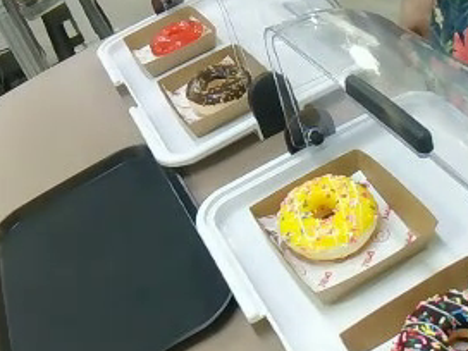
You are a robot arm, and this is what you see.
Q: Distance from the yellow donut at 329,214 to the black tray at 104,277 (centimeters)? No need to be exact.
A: about 25 cm
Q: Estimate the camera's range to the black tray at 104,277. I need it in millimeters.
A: about 653 mm
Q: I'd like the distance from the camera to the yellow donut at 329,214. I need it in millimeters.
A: about 585 mm
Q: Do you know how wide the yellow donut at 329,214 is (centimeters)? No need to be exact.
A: about 9 cm
